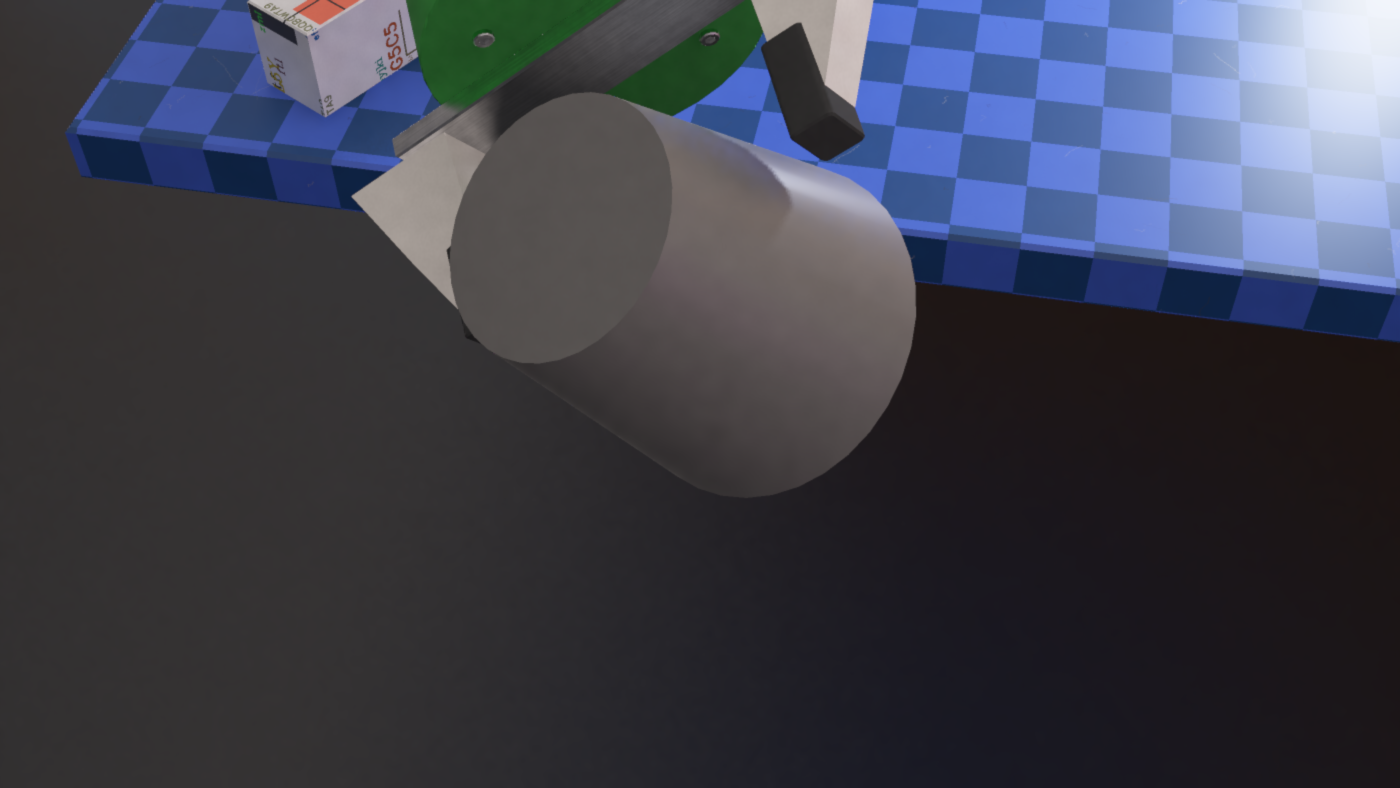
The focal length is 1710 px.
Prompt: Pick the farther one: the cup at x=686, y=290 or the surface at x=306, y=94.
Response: the surface at x=306, y=94

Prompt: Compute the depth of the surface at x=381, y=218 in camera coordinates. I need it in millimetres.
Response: 414 mm

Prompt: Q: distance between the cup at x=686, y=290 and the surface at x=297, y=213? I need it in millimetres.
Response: 1789 mm

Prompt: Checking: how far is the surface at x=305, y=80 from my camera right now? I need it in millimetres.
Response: 760 mm

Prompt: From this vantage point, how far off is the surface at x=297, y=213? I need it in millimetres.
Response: 2042 mm

